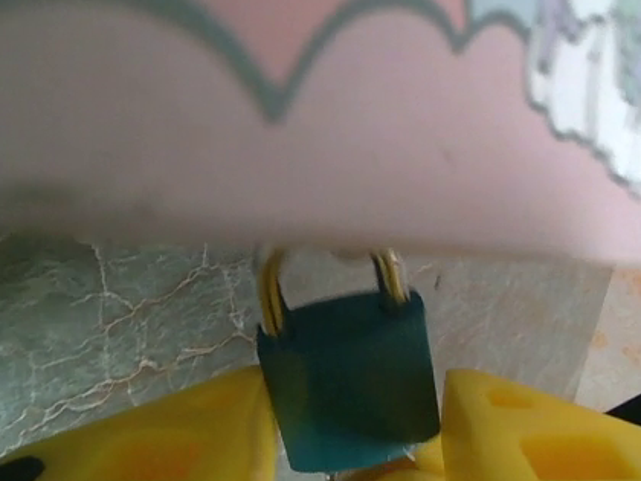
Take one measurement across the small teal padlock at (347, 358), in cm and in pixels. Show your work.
Physical size: about 2.4 cm
Edges: (261, 370), (428, 347)
Apparent size = sqrt((428 - 261)^2 + (370 - 347)^2) = 169 px
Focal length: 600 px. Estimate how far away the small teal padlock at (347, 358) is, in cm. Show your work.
Depth = focal length * physical size / apparent size = 600 * 2.4 / 169 = 8.5 cm
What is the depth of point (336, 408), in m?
0.087
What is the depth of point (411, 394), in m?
0.088
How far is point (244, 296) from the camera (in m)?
0.141
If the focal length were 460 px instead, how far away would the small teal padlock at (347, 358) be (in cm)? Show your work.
Depth = focal length * physical size / apparent size = 460 * 2.4 / 169 = 6.5 cm
